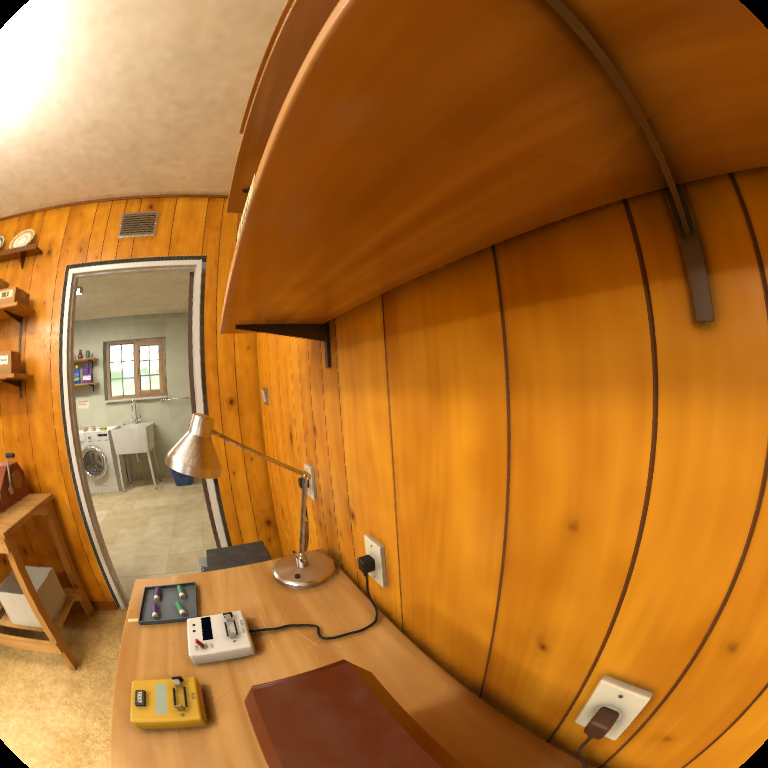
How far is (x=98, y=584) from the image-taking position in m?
1.039

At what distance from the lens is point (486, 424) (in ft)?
1.083

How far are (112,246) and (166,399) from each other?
325.9 centimetres

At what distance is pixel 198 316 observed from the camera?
147.2 centimetres

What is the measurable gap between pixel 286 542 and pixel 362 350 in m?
1.394

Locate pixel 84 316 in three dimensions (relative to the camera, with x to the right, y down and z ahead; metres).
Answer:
(-4.286, -0.966, 2.986)

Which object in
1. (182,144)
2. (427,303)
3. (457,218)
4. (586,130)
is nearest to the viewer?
(586,130)

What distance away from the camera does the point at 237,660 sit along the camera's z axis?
38.0cm

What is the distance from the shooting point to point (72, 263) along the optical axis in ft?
3.407

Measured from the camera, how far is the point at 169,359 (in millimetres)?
3903

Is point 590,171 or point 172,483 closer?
point 590,171

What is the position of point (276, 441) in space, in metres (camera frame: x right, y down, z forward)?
(-0.483, 0.258, 1.346)

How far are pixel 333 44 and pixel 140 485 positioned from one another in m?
4.999

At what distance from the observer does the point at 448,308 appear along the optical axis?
368 millimetres

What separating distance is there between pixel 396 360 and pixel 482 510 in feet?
0.814

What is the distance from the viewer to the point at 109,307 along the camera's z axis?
2957mm

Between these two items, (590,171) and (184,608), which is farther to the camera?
(184,608)

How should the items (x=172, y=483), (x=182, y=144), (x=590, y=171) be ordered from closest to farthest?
1. (x=590, y=171)
2. (x=182, y=144)
3. (x=172, y=483)

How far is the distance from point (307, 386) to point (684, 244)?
853 mm

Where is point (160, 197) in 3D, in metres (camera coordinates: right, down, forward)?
(-1.305, -1.089, 1.286)

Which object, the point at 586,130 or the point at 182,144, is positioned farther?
the point at 182,144

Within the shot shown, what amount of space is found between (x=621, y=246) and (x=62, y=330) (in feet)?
7.054

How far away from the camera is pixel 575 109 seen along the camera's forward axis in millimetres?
91
